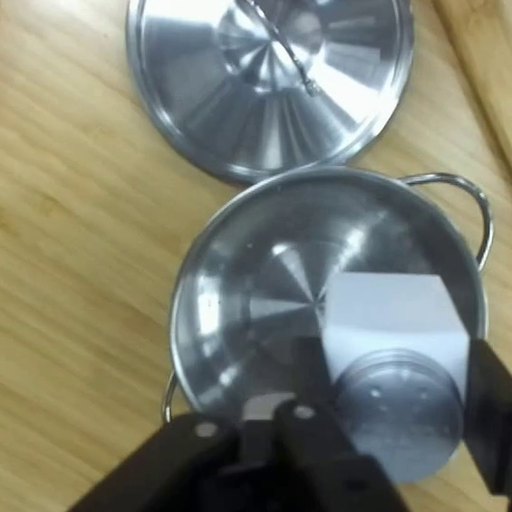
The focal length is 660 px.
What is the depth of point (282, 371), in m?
0.24
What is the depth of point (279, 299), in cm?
24.5
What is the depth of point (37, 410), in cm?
31.3
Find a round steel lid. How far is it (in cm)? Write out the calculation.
Pixel: (268, 69)
Edges: (134, 79), (407, 79)
Apparent span = 407 − 134 = 273 px
Actual span ≈ 11.7 cm
Depth = focal length × actual span ÷ apparent span = 660 × 11.7 ÷ 273 = 28.3 cm
